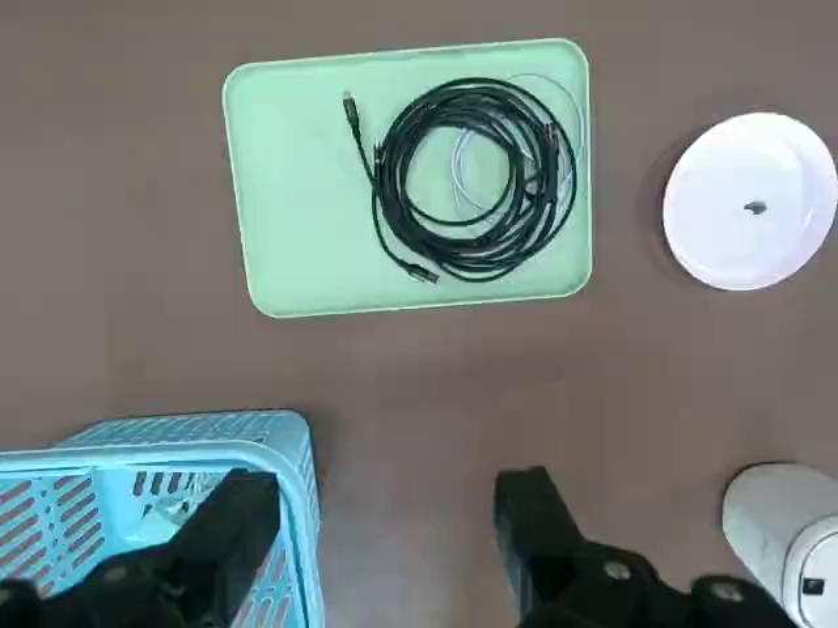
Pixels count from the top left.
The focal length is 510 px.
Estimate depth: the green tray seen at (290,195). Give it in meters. Roughly 0.547 meters.
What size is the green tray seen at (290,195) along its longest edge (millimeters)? Roughly 382 millimeters.
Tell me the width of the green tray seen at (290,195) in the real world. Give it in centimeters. Roughly 26.9 centimeters.
